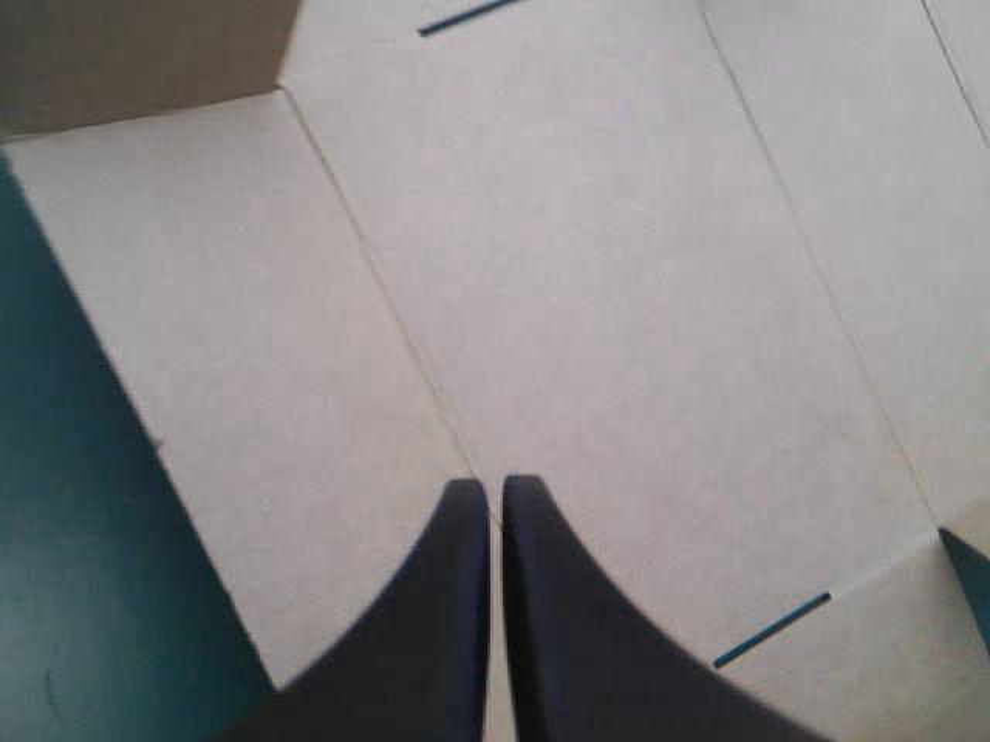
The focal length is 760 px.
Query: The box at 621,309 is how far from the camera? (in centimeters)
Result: 30.7 cm
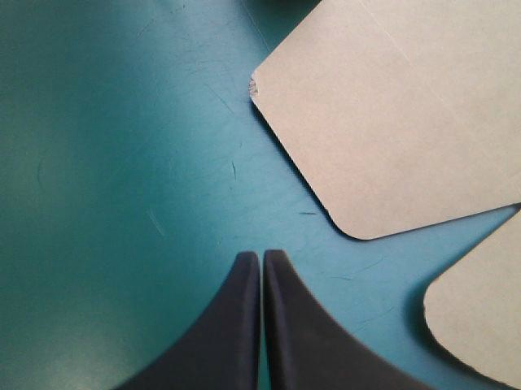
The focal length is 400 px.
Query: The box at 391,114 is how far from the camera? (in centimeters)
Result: 22.7 cm
